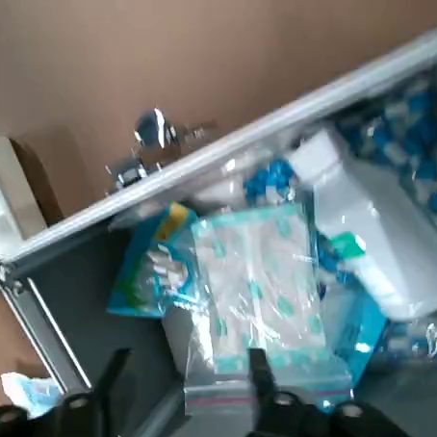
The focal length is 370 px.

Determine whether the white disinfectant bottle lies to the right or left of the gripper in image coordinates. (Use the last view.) Right
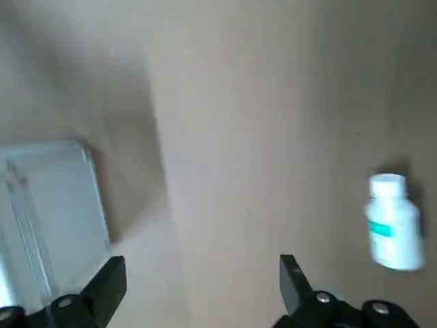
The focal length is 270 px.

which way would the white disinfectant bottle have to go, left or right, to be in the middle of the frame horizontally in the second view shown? Left
